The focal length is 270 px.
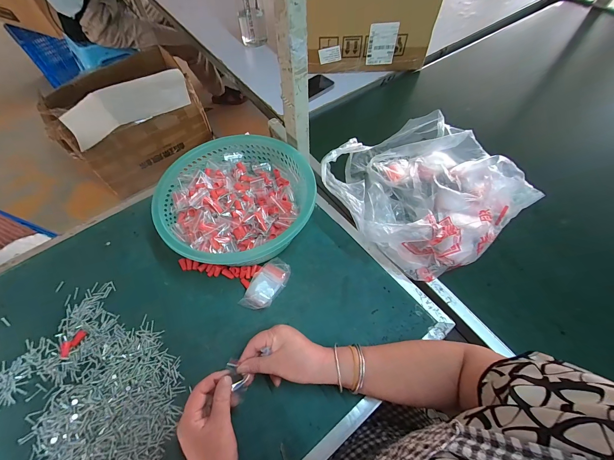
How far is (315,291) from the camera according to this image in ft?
1.585

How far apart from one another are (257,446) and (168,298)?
0.894ft

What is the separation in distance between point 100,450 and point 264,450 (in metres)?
0.213

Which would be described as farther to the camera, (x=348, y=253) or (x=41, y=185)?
(x=41, y=185)

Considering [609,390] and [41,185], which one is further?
[41,185]

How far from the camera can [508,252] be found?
0.502 m

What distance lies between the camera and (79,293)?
0.491 meters

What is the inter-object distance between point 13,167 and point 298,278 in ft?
6.589

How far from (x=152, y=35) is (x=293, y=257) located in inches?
62.52

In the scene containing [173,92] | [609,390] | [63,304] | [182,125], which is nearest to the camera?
[609,390]

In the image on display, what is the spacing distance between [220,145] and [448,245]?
475 mm

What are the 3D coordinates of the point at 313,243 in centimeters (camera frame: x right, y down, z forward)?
(1.3, 2.7, 52.9)

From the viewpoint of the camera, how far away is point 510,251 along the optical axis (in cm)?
50.3

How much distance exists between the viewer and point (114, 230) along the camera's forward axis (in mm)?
562

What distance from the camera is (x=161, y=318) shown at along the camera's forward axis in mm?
464

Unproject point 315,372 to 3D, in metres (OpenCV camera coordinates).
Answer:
(0.011, 0.187, 0.358)

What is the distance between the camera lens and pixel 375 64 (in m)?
0.804

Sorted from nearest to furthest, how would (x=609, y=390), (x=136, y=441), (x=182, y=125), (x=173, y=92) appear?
(x=609, y=390)
(x=136, y=441)
(x=173, y=92)
(x=182, y=125)

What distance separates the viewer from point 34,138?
165.2cm

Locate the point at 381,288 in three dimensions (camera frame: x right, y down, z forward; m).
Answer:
(0.132, 0.103, 0.484)

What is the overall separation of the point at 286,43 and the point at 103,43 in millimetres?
1567

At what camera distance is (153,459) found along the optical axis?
367mm
